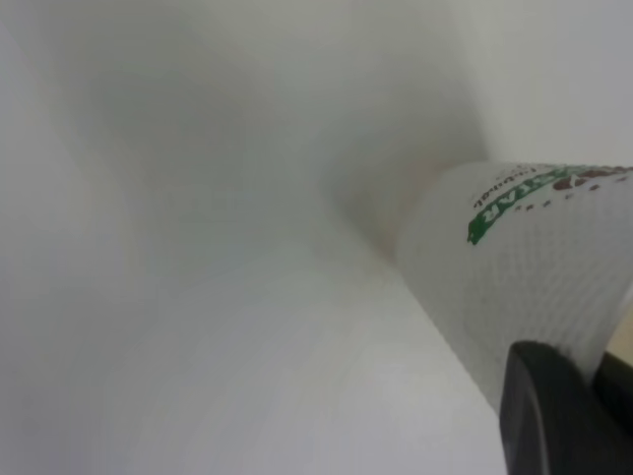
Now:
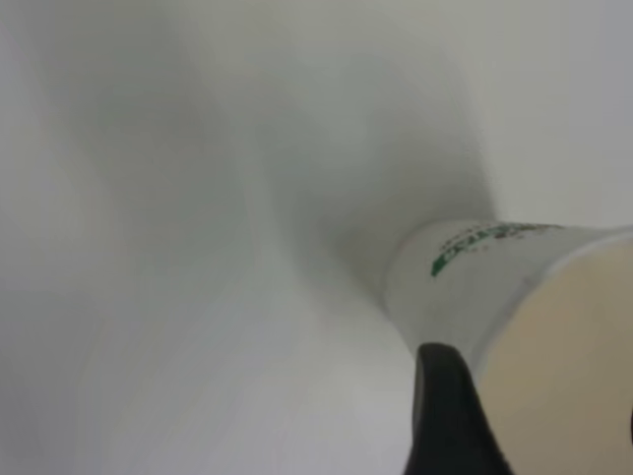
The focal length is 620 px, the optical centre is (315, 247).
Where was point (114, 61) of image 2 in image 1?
[104, 39]
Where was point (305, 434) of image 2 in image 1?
[330, 414]
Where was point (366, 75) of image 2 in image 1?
[369, 35]
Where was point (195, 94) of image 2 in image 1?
[191, 67]
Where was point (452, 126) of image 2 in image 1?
[464, 83]
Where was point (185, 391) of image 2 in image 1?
[204, 376]
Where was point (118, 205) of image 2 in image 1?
[121, 190]
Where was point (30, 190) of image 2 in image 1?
[31, 180]
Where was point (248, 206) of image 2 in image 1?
[255, 182]
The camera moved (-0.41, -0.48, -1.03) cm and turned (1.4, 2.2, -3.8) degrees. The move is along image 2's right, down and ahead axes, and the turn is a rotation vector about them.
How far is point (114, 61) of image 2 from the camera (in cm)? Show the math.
In image 1: (104, 39)
Lens distortion: small
With the camera's turn undone = (104, 39) rotated by (-1.4, -2.2, 3.8) degrees = (93, 39)
Shift in y = 39 - 61 = -22 px
Pixels from centre = 39 - 247 = -208 px
Depth = (focal length * move down - pixels from centre * move ahead) / shift = (620 * (-0.48) - (-208) * (-1.03)) / (-22) = (-297.6 - 214.24) / (-22) = -511.84 / (-22) = 23.3 cm
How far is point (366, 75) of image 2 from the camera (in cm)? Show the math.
In image 1: (369, 35)
Lens distortion: small
With the camera's turn undone = (369, 35) rotated by (-1.4, -2.2, 3.8) degrees = (358, 56)
Shift in y = 56 - 75 = -19 px
Pixels from centre = 56 - 247 = -191 px
Depth = (focal length * move down - pixels from centre * move ahead) / shift = (620 * (-0.48) - (-191) * (-1.03)) / (-19) = (-297.6 - 196.73) / (-19) = -494.33 / (-19) = 26.0 cm
